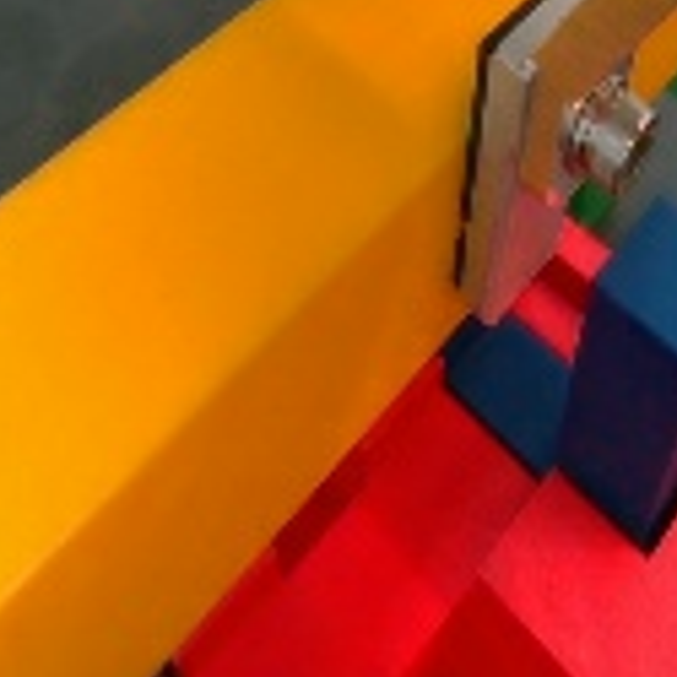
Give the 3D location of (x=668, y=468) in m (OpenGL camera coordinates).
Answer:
(0.081, -0.024, -0.206)

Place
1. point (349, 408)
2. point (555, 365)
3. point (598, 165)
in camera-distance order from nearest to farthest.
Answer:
point (598, 165)
point (349, 408)
point (555, 365)

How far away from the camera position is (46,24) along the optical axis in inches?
14.25

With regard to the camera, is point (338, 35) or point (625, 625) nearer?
point (338, 35)

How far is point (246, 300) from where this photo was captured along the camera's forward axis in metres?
0.103

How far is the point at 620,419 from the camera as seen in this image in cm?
21.1

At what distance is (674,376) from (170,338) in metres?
0.132

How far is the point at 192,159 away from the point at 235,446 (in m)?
0.030

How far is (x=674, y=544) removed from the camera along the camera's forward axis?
0.226 m

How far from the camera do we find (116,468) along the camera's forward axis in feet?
0.303

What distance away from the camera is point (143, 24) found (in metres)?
0.383

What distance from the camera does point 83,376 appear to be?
0.098 m

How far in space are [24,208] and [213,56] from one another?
32 mm

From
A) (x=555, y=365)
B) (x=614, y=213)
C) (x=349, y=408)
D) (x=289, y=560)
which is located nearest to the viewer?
(x=349, y=408)

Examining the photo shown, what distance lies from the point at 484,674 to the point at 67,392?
0.576 ft

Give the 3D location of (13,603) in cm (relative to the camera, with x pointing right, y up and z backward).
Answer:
(-3.3, -2.0, -8.7)

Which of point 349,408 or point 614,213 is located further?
point 614,213

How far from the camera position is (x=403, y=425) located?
25.7 cm

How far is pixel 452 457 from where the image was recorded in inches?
9.97

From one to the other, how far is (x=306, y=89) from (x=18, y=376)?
1.95 inches

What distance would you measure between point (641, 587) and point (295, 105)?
0.496ft

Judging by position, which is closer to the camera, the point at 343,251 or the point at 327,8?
the point at 343,251

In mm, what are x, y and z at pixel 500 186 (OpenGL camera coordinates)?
(22, 15, -114)
